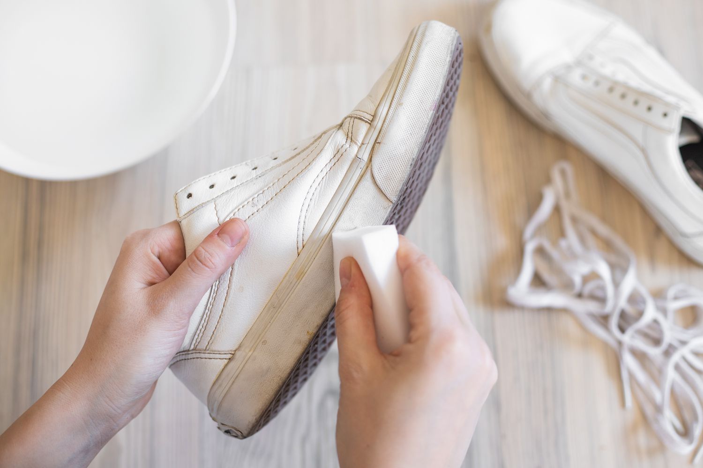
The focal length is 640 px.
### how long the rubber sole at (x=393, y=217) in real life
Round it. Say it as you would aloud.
twenty-seven centimetres

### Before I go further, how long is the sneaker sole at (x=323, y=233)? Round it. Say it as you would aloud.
twenty-seven centimetres

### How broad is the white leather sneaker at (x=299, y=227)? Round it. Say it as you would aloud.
eight centimetres

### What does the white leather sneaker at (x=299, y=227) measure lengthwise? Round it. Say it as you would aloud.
twenty-six centimetres

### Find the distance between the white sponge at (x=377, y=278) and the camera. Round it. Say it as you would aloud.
thirty-three centimetres

